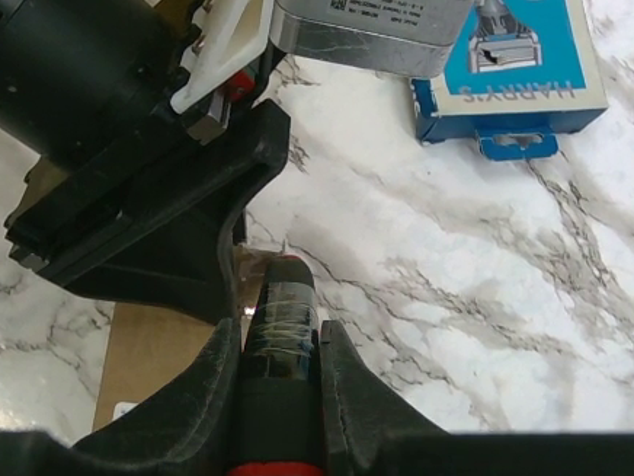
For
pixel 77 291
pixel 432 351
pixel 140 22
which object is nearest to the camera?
pixel 140 22

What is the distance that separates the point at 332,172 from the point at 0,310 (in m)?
0.203

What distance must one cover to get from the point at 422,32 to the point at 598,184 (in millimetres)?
304

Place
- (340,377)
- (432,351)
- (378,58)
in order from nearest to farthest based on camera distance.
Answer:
(340,377) < (378,58) < (432,351)

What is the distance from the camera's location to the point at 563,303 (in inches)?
14.13

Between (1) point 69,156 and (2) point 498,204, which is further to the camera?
(2) point 498,204

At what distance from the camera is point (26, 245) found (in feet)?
0.576

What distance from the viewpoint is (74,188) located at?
0.164 meters

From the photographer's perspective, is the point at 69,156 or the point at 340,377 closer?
the point at 340,377

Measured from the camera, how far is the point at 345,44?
130 millimetres

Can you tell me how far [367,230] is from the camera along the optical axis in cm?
34.8

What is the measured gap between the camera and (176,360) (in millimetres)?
242

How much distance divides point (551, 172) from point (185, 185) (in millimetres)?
290

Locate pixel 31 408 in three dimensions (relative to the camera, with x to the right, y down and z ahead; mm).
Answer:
(-151, 90, 295)

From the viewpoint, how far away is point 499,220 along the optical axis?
0.364 metres

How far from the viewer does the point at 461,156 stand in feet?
1.212

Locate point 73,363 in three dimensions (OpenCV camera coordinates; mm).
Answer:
(-132, 68, 304)

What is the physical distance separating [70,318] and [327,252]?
0.489ft

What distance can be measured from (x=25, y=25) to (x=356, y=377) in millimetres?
117

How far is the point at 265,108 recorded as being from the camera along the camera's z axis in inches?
6.18

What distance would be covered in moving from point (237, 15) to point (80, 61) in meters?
0.047

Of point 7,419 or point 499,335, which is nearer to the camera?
point 7,419

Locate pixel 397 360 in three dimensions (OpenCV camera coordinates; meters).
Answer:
(0.047, 0.072, 0.333)
